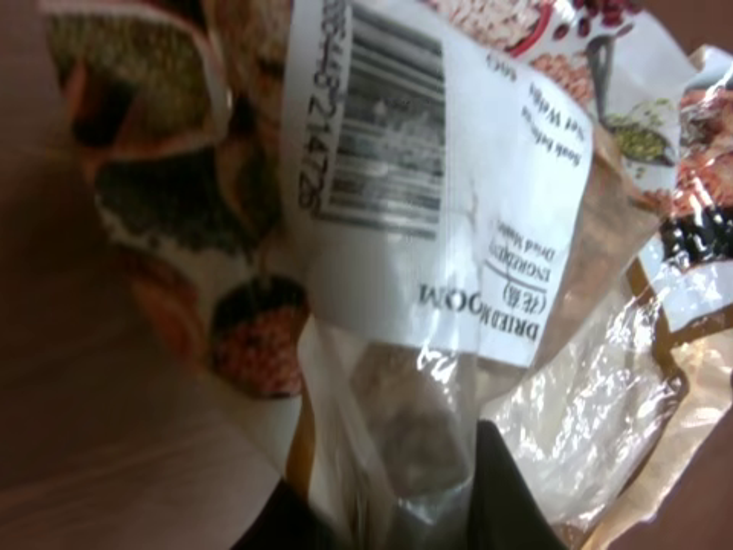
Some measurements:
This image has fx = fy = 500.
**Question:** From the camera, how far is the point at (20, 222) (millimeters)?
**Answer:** About 233 millimeters.

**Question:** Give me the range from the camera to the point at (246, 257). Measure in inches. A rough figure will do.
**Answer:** About 3 inches.

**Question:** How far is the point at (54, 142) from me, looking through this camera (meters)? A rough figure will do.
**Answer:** About 0.23 meters.

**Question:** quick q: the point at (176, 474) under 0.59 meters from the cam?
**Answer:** Yes.

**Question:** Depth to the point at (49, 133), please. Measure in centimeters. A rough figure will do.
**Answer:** About 23 centimeters.

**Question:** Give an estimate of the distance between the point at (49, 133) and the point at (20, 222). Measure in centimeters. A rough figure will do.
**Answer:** About 4 centimeters.

